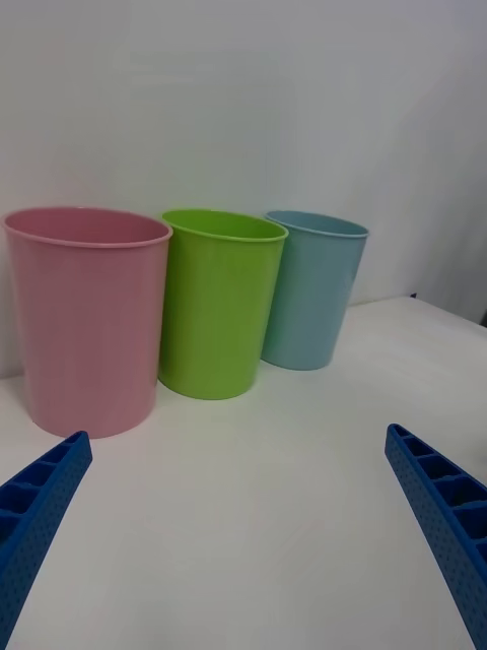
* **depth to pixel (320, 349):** 63.9 centimeters
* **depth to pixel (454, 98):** 83.3 centimeters
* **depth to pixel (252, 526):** 36.4 centimeters
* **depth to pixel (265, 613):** 29.7 centimeters
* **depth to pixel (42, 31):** 40.4 centimeters
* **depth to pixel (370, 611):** 30.9 centimeters
